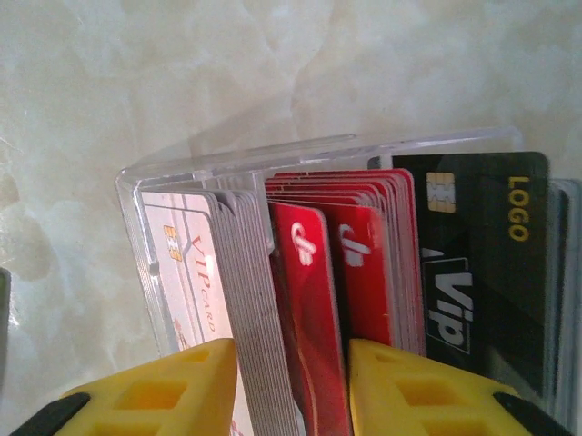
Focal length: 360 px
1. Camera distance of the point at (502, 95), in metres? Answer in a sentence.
From the viewpoint of this photo, the point at (502, 95) is 0.153 metres away.
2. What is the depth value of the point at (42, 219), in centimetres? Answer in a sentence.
Seen from the camera, the point at (42, 219) lies at a depth of 13.4 centimetres.
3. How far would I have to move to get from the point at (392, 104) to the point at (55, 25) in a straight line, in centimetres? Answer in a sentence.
The distance from the point at (392, 104) to the point at (55, 25) is 12.7 centimetres.
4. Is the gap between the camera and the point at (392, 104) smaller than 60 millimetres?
No
